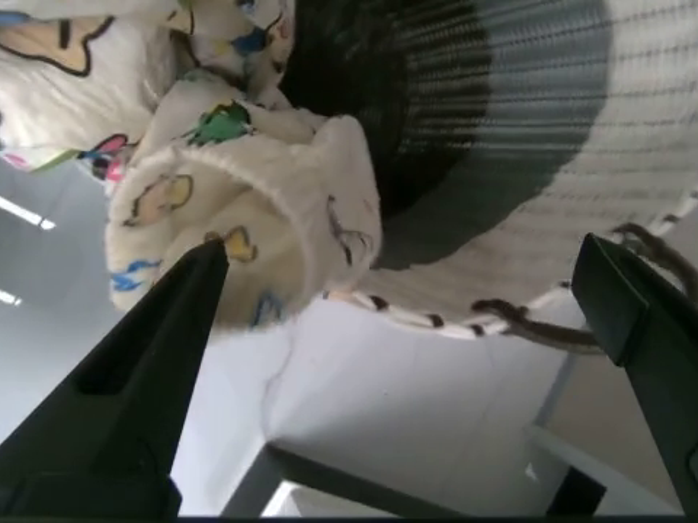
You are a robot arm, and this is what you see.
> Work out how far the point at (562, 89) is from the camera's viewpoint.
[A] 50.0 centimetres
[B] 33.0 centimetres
A
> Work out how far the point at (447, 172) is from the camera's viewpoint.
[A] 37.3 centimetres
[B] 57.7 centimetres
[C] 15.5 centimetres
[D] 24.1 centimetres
B
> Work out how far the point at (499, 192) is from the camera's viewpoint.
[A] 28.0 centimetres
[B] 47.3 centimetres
B
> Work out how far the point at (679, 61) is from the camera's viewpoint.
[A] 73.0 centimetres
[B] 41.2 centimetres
B
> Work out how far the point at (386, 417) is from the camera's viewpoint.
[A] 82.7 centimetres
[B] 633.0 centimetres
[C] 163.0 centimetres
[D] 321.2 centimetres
A
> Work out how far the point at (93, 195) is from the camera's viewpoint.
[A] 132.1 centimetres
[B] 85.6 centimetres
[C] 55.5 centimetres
C
